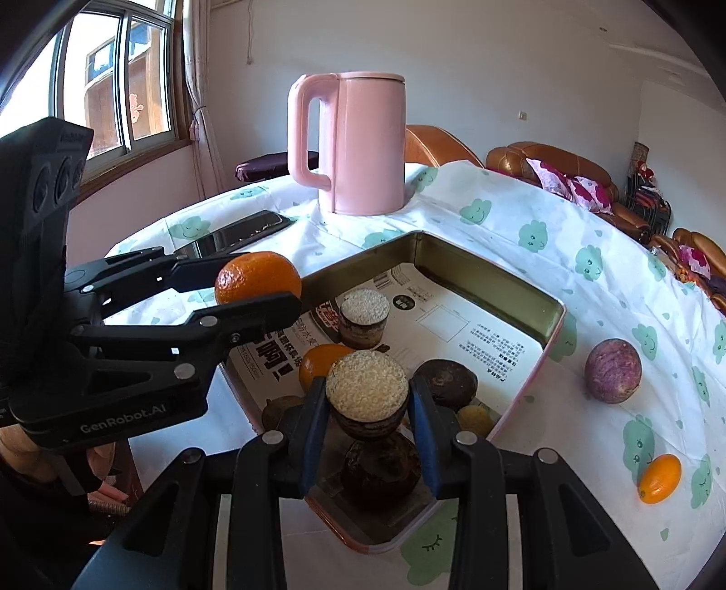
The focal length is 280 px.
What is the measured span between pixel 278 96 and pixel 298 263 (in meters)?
2.171

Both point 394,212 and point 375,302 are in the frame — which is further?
point 394,212

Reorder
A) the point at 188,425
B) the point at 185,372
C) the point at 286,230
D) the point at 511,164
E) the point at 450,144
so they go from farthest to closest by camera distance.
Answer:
1. the point at 511,164
2. the point at 450,144
3. the point at 286,230
4. the point at 188,425
5. the point at 185,372

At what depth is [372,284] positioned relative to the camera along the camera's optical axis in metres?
0.240

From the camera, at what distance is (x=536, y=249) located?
1.060 ft

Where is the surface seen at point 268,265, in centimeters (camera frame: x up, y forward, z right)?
(2.3, 13.2, -4.9)

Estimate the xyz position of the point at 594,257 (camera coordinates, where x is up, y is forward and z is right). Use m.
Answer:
(0.076, 0.282, 0.313)

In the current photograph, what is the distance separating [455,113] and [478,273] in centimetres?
253.9

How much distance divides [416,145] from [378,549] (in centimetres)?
144.1

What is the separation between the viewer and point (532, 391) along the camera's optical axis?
0.166 meters

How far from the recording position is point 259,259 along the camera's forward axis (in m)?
0.133

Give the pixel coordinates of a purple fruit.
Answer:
[612,370]

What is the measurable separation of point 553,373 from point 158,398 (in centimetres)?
23.6

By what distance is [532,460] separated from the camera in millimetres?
61

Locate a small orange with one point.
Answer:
(659, 471)

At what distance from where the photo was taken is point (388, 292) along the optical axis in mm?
241

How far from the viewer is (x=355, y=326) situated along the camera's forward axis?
0.587ft

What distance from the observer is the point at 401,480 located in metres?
0.110

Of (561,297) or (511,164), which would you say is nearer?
(561,297)
